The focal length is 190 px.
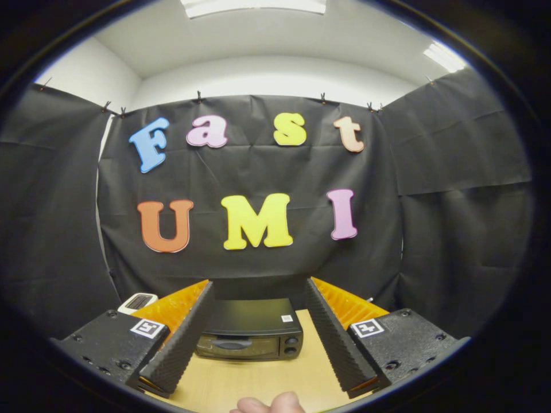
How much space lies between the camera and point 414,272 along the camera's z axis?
0.829m

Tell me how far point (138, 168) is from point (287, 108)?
1.033 m

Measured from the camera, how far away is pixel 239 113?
3.360 ft

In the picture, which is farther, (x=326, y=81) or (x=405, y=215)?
(x=326, y=81)

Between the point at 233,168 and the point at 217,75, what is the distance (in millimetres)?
1046

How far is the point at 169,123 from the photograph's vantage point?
3.051 ft

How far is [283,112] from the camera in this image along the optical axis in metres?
1.086

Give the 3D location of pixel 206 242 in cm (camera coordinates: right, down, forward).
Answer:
(-33.6, 20.3, 85.8)

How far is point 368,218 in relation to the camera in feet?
3.331

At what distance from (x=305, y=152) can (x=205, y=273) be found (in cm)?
93.7

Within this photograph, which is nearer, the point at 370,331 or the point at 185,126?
the point at 370,331

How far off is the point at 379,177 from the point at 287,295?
37.88 inches

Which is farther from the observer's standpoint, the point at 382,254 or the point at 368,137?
the point at 368,137

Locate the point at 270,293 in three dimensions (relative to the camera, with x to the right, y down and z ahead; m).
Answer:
(-0.017, 0.498, 0.842)

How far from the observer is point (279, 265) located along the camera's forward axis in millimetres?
886

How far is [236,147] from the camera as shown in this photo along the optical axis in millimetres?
990

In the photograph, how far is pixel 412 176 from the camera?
906 millimetres

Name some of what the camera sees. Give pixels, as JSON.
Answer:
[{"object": "smooth wooden table", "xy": [256, 382]}]
